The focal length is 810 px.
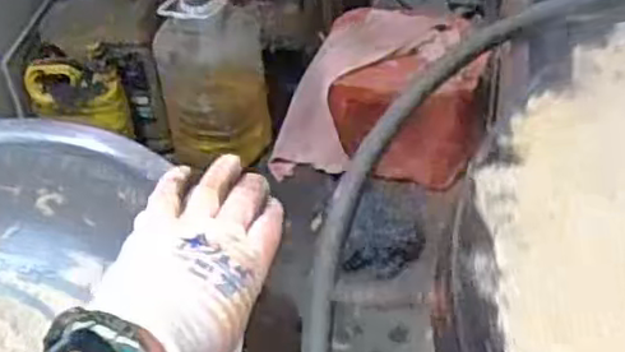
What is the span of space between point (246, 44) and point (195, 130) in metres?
0.166

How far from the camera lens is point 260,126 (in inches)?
53.63

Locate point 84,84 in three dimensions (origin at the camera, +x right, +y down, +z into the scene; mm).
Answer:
(-354, -142, 1239)

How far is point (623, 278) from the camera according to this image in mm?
516

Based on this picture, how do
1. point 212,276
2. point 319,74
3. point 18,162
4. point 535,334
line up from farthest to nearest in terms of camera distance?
point 319,74, point 18,162, point 535,334, point 212,276

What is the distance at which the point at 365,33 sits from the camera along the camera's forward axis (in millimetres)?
1269

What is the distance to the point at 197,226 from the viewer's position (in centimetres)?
46.1

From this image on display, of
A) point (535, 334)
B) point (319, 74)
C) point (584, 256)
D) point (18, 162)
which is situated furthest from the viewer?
point (319, 74)

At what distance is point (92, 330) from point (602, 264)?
0.324 meters

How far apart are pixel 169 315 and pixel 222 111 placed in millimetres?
947

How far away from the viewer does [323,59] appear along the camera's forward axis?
131.7cm

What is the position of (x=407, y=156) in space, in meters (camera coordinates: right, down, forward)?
(0.155, -0.033, 1.358)

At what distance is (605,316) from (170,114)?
3.092 feet

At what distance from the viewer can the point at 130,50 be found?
4.137 ft

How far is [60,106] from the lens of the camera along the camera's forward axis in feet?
4.142

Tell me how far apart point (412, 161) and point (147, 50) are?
46.7 centimetres

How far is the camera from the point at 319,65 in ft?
4.341

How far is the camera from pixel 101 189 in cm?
86.3

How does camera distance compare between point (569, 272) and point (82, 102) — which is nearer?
point (569, 272)

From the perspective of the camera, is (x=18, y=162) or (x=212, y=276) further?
(x=18, y=162)

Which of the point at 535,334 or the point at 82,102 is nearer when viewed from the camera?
the point at 535,334

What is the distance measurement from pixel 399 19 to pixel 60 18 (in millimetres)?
543

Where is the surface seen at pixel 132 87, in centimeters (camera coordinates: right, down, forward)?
(-29.0, -14.2, 128.4)
